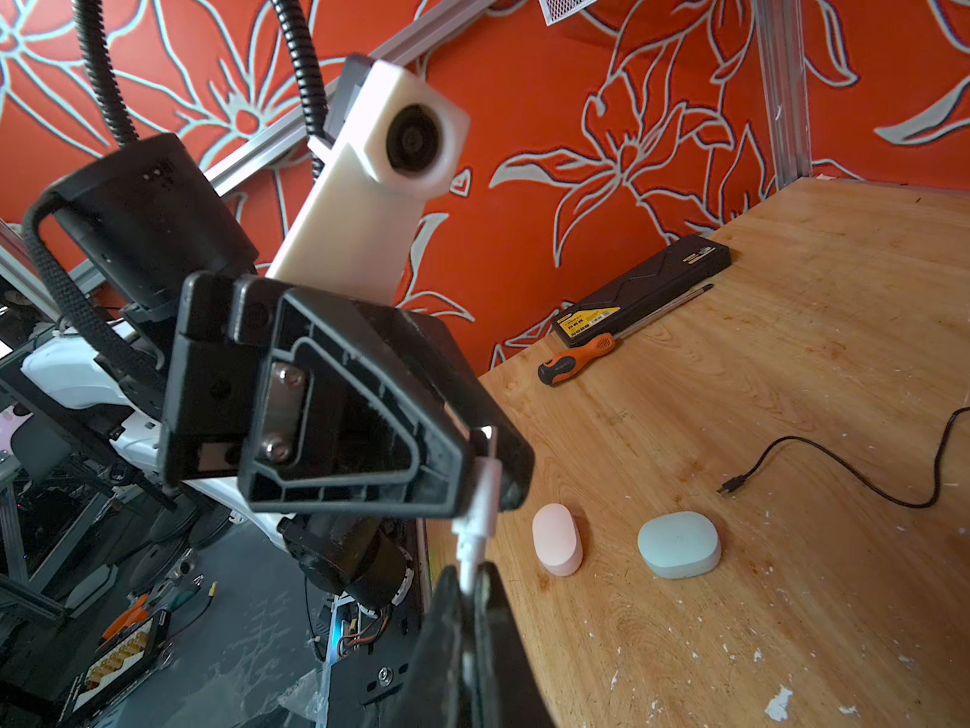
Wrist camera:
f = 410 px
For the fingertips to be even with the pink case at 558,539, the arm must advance 0.201m.
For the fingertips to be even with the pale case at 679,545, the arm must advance 0.163m.
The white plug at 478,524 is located 0.015m from the end effector's fingertips.
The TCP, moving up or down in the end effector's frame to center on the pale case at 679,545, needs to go 0.180m down.
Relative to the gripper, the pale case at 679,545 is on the right.
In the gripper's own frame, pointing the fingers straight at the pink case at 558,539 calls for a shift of 0.078m to the right and 0.219m down.
